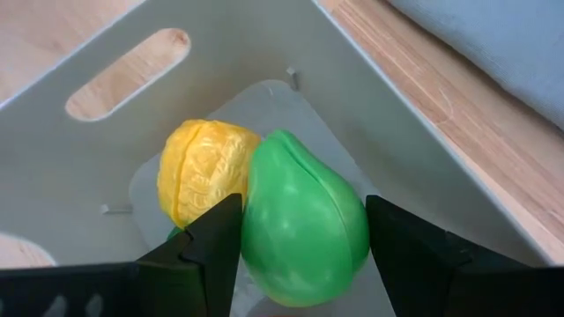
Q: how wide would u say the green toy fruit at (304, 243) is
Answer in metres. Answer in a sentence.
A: A gripper closing on the green toy fruit at (304, 243) needs an opening of about 0.046 m.
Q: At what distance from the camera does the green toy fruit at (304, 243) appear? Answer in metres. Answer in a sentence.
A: The image puts the green toy fruit at (304, 243) at a depth of 0.089 m.
